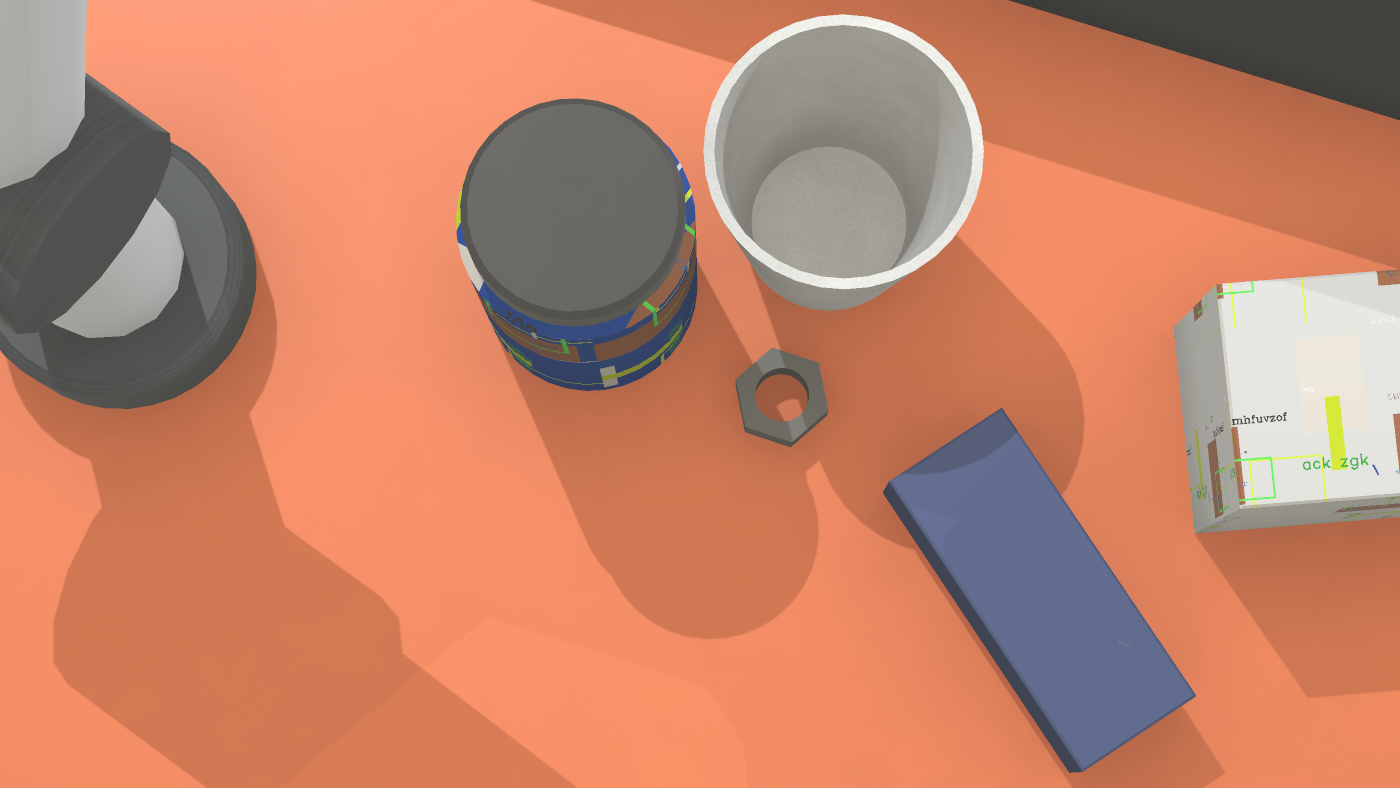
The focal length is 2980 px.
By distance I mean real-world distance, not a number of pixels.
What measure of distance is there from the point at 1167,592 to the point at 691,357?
162 mm

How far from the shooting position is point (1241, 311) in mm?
839

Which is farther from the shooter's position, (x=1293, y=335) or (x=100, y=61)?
(x=100, y=61)

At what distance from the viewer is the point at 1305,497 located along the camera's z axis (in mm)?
831

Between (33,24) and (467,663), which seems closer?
(33,24)

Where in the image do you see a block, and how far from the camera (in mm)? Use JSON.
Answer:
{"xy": [1037, 592], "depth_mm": 873}

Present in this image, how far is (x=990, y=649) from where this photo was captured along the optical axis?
896 millimetres

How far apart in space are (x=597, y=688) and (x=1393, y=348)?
25.7 centimetres

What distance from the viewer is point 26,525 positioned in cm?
91.2

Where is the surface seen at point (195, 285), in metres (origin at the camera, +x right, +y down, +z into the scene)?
(-0.150, -0.032, 0.886)

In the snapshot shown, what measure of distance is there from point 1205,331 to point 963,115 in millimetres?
103

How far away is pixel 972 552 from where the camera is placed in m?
0.875

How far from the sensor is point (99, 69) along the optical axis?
0.931 meters

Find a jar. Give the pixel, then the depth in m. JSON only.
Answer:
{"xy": [580, 243], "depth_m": 0.793}

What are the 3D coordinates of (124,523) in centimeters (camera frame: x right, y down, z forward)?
(-17.6, 4.0, 91.2)

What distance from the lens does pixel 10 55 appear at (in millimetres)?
657

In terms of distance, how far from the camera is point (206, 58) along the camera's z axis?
93.1 centimetres

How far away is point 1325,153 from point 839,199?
0.152 m

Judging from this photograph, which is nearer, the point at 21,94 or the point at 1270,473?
the point at 21,94
